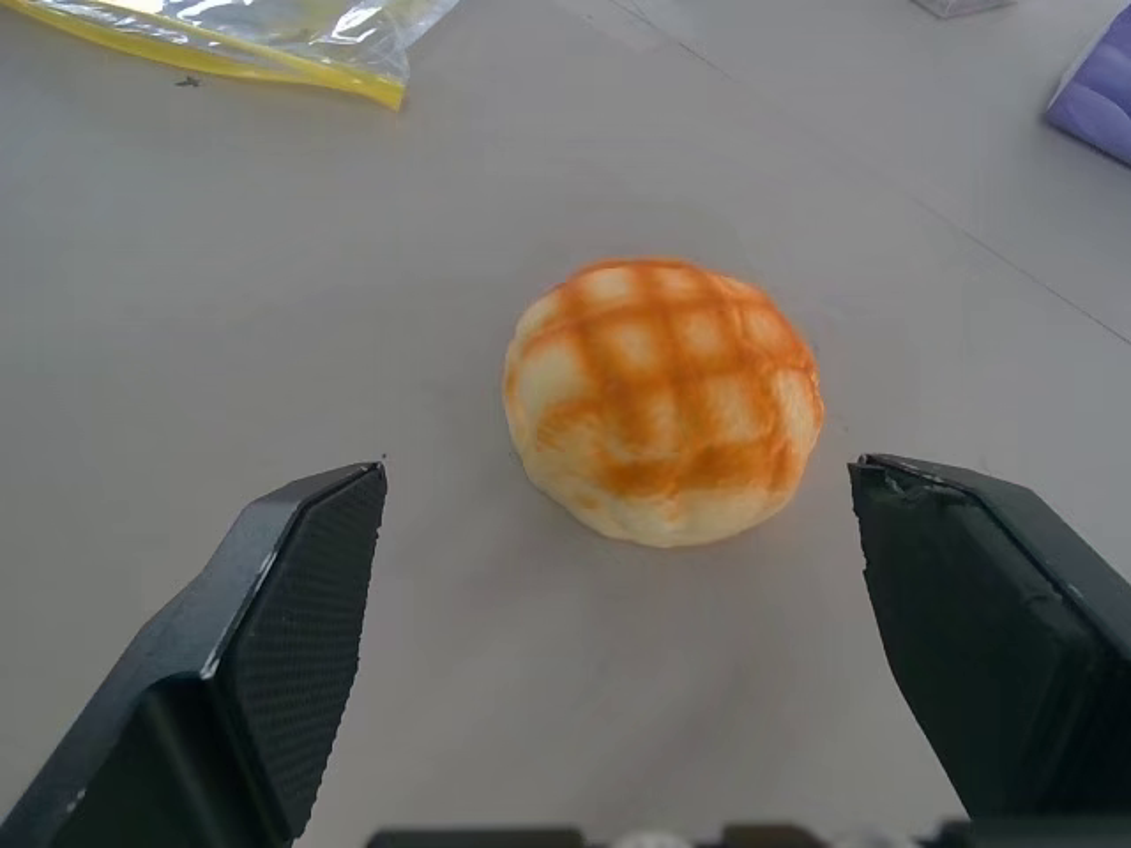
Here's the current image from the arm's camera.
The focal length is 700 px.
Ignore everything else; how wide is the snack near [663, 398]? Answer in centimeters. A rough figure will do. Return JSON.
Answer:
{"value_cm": 9}
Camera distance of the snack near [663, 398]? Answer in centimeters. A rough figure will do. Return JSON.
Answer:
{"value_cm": 17}
